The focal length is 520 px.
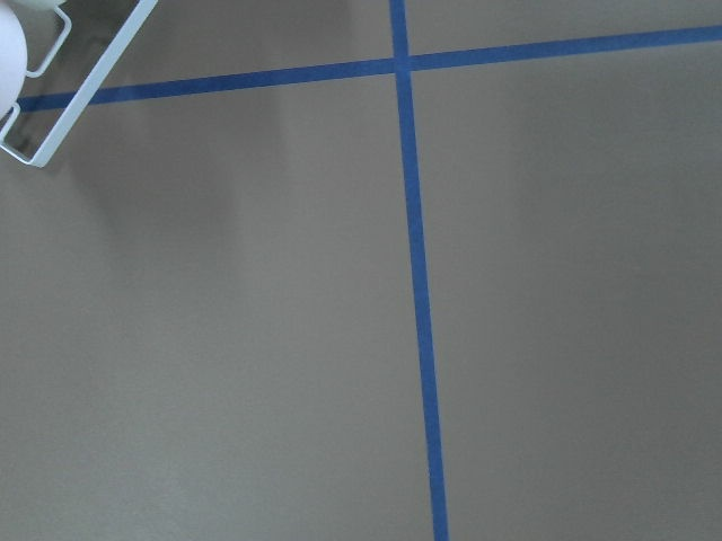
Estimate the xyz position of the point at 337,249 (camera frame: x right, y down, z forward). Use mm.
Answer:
(-15, -16, 343)

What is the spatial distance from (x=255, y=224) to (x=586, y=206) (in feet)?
0.702

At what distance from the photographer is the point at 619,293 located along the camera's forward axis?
339mm

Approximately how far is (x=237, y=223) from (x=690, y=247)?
11.56 inches

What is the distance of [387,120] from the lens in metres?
0.338

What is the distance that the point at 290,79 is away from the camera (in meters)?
0.338

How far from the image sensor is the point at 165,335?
13.70 inches

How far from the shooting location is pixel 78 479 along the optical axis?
0.354 meters

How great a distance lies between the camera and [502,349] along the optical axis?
34.3 centimetres

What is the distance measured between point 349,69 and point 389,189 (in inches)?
3.20

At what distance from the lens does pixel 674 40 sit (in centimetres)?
33.1

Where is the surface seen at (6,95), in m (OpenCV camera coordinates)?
(-0.172, -0.087, 0.253)

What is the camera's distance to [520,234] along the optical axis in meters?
0.339

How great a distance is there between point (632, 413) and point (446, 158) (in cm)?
20.6

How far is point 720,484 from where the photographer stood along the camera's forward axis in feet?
1.128

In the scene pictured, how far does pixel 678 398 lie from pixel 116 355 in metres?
0.371

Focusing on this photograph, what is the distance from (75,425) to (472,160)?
0.317 meters

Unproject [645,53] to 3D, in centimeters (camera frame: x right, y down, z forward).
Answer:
(18.0, -14.0, 33.2)
